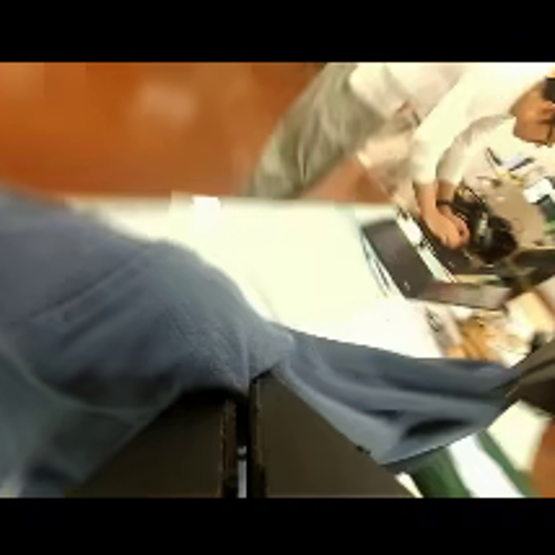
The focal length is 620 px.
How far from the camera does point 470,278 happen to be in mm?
1990

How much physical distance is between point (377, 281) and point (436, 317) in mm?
259

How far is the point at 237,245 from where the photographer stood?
3.647 feet

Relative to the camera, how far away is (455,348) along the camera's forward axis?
5.261ft

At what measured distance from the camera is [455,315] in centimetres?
176.0

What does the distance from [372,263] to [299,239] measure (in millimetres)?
298

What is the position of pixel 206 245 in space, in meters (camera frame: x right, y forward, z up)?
(-0.119, 1.035, 0.054)

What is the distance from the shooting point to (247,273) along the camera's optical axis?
1080 mm

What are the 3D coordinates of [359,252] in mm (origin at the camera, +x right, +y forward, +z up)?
(197, 1515, 59)

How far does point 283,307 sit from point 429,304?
2.221 ft

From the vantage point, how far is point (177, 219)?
102.3 cm

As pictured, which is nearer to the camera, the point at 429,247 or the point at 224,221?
the point at 224,221

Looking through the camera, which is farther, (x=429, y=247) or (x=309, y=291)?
(x=429, y=247)

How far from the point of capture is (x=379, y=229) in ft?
5.697

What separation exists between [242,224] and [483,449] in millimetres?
729

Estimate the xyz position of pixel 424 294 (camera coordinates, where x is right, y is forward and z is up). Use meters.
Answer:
(0.391, 1.683, -0.045)

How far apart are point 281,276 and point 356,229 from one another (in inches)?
19.57

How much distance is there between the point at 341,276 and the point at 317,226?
0.139 metres

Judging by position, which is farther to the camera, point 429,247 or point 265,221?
point 429,247

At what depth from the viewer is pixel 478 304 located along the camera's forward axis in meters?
1.910

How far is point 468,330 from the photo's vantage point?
5.730 feet
